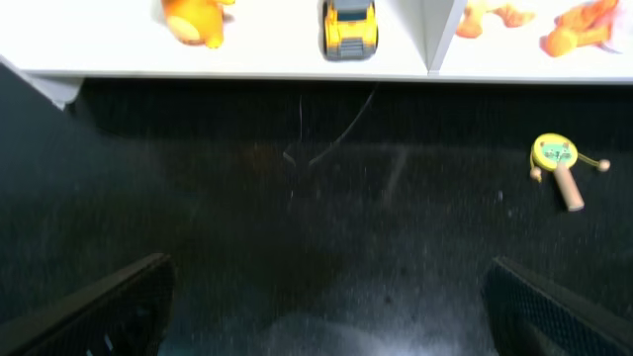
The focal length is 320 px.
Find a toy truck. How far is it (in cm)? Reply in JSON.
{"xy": [350, 28], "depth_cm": 34.4}
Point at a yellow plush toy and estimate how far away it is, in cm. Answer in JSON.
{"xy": [515, 21], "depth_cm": 37.3}
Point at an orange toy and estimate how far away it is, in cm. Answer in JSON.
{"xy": [192, 15], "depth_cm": 36.0}
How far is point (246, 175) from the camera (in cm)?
43.4
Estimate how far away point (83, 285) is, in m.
0.386
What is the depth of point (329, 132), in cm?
45.4
